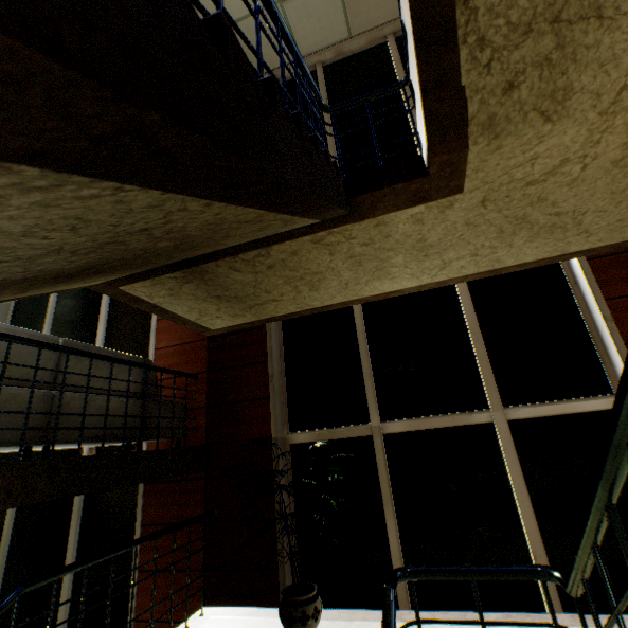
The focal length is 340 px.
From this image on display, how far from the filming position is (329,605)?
151 inches

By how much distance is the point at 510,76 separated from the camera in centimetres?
190

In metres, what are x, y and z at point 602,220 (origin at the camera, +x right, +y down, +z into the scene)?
(2.73, -0.89, 3.16)

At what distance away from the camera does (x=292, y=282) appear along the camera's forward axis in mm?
3739

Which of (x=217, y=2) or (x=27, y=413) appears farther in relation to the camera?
(x=27, y=413)

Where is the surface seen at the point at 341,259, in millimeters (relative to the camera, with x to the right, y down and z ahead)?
(277, -547, 3372)

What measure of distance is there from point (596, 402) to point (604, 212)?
6.48 feet

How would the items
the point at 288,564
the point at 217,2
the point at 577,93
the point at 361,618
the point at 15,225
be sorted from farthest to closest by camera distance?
the point at 288,564
the point at 361,618
the point at 577,93
the point at 217,2
the point at 15,225

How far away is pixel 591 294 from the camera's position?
12.3ft

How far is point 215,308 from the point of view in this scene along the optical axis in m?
4.22

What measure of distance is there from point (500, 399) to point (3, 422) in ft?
15.4

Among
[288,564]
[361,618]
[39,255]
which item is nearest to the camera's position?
[39,255]

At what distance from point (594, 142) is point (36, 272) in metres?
3.35

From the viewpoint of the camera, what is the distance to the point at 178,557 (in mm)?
4346

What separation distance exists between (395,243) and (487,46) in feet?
5.19

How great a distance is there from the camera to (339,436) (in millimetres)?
4313

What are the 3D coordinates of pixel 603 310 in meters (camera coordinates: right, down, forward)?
(3.14, -0.04, 3.65)

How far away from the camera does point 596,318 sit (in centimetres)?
372

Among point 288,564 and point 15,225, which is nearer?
point 15,225

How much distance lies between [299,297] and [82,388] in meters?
2.44

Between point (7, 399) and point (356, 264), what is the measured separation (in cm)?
324

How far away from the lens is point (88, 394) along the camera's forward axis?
11.1ft
